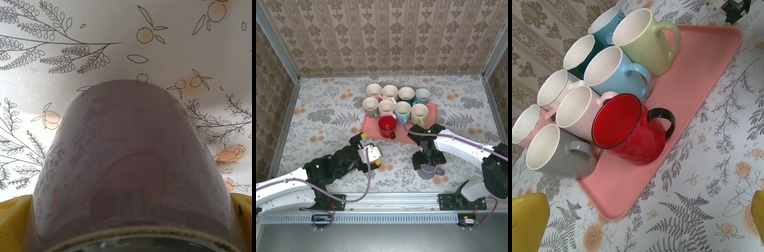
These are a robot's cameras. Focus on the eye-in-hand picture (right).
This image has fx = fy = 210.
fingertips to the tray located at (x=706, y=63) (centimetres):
31.8
